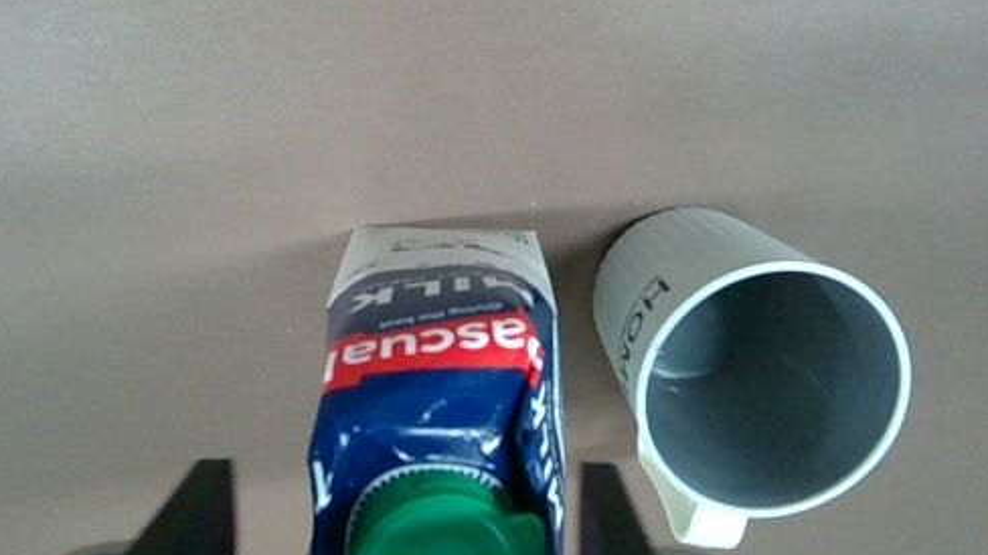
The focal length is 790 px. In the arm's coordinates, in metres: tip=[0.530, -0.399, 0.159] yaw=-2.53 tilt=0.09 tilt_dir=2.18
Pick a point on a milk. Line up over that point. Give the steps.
Milk: at (438, 462)
Spot straight below the gripper: (404, 524)
Gap right in the image ~ 0.009 m
Gap up in the image ~ 0.024 m
Image right, in the arm's axes = (cos(yaw), sin(yaw)) = (cos(-2.53), sin(-2.53)) = (-0.819, -0.574)
Image up, in the arm's axes = (-sin(yaw), cos(yaw)) = (0.574, -0.819)
Move = gap right * image right + gap up * image up = 0.009 * (-0.819, -0.574) + 0.024 * (0.574, -0.819) = (0.006, -0.025) m
Goal = tip + move = (0.530, -0.399) + (0.006, -0.025) = (0.536, -0.424) m
Distance to move = sqrt(0.006**2 + (-0.025)**2) = 0.026 m
Lined up already (within 0.02 m)? 0.026 >= 0.02, so no
